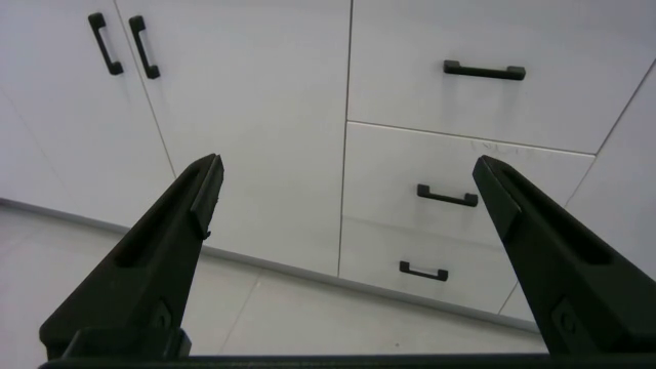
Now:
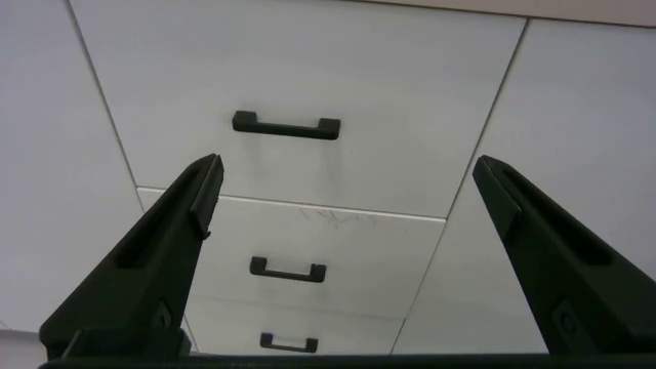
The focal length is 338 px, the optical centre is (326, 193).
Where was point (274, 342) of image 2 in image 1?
[411, 269]
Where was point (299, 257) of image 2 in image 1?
[457, 187]
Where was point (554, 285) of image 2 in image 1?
on the gripper
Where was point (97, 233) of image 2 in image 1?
[303, 159]
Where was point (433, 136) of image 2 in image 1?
[599, 81]
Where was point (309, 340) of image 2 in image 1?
[440, 271]
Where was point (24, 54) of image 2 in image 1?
[309, 20]
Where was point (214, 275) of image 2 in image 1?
[381, 200]
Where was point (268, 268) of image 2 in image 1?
[431, 192]
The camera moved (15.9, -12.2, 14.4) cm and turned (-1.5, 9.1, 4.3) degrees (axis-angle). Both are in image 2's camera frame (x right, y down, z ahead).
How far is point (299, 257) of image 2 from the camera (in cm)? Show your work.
Match in image 1: (457, 187)
Lens distortion: small
With the camera's turn undone = (457, 187) rotated by (1.5, -9.1, -4.3) degrees = (397, 171)
Disparity in x = 397 - 299 = 98 px
Pixels from centre = 397 - 326 = 71 px
Depth = (focal length × move right - pixels from centre × move ahead) / disparity = (338 × 15.9 - 71 × 14.4) / 98 = (5374.2 - 1022.4) / 98 = 4351.8 / 98 = 44.4 cm
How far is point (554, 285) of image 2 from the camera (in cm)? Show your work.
Match in image 1: it moves with the camera, so can't triangulate
Depth ≈ 8.8 cm
